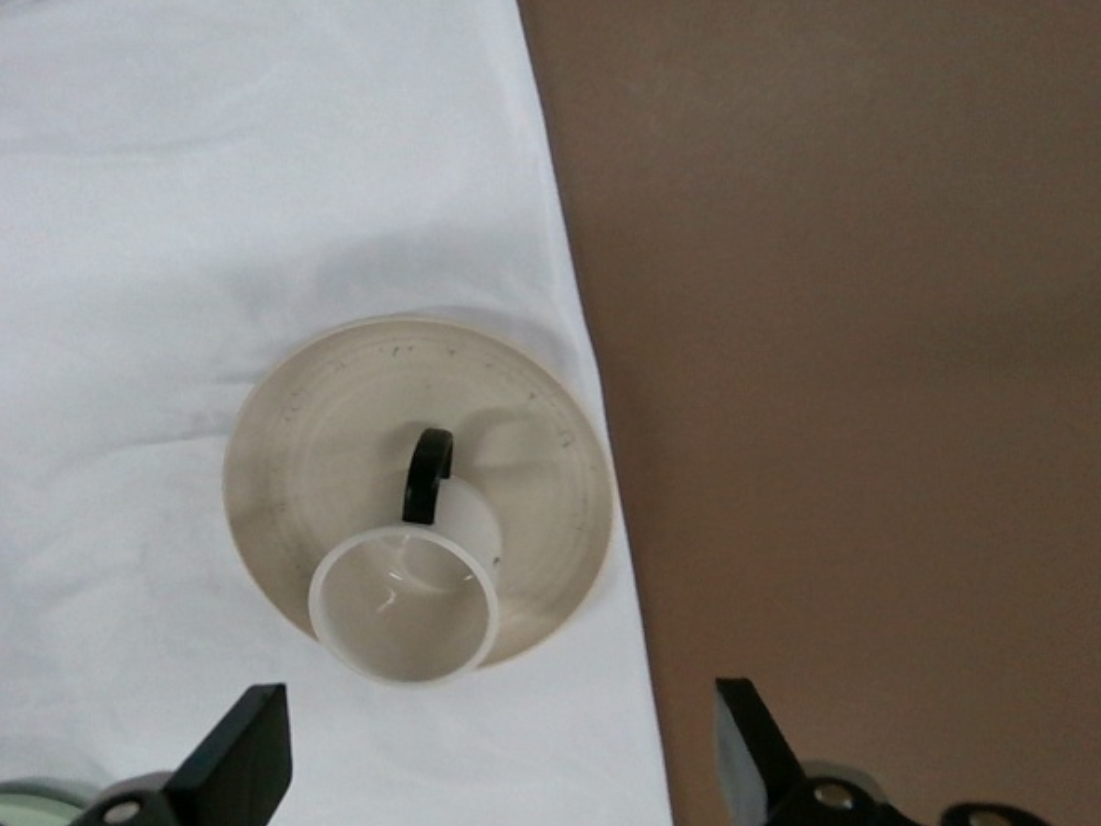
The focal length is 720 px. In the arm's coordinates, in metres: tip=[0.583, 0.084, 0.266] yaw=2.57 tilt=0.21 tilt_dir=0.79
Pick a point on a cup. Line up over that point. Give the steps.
Cup: at (403, 597)
Going straight down, the gripper lands at: (546, 394)
Gap right in the image ≈ -0.090 m
Gap up in the image ≈ -0.129 m
Image right, in the arm's axes = (cos(yaw), sin(yaw)) = (cos(2.57), sin(2.57)) = (-0.841, 0.541)
Image up, in the arm's axes = (-sin(yaw), cos(yaw)) = (-0.541, -0.841)
Move = gap right · image right + gap up · image up = -0.090 · (-0.841, 0.541) + (-0.129) · (-0.541, -0.841) = (0.145, 0.060) m
New position = tip + move = (0.583, 0.084) + (0.145, 0.060) = (0.728, 0.144) m
Distance to move = √(0.145² + 0.060²) = 0.157 m
Lined up to begin with (within 0.02 m)? 0.157 ≥ 0.02, so no
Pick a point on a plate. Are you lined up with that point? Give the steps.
Plate: at (325, 437)
Going straight down, the gripper lands at: (546, 394)
Gap right in the image ≈ -0.130 m
Gap up in the image ≈ -0.027 m
Image right, in the arm's axes = (cos(yaw), sin(yaw)) = (cos(2.57), sin(2.57)) = (-0.841, 0.541)
Image up, in the arm's axes = (-sin(yaw), cos(yaw)) = (-0.541, -0.841)
Move = gap right · image right + gap up · image up = -0.130 · (-0.841, 0.541) + (-0.027) · (-0.541, -0.841) = (0.124, -0.048) m
New position = tip + move = (0.583, 0.084) + (0.124, -0.048) = (0.707, 0.036) m
Distance to move = √(0.124² + (-0.048)²) = 0.133 m
Lined up (within 0.02 m)? 0.133 ≥ 0.02, so no
